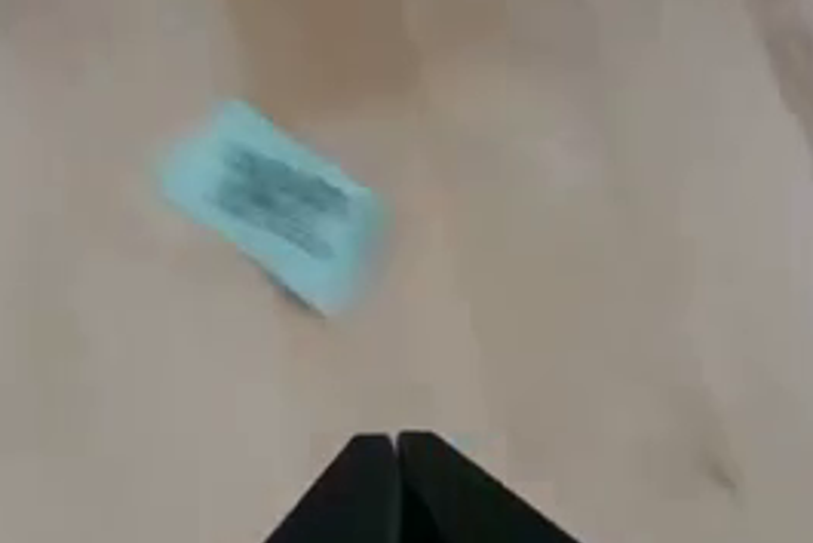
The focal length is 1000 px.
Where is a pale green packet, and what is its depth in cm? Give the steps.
Position in the image: (250, 185)
Opposite edges: (191, 137), (370, 271)
Span in pixels = sqrt((370 - 191)**2 + (271 - 137)**2) = 224 px
Real span ~ 6.1 cm
Distance = focal length * real span / span in pixels = 1000 * 6.1 / 224 = 27.2 cm
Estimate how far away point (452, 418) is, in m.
0.24
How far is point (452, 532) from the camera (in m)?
0.08
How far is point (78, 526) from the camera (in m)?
0.23
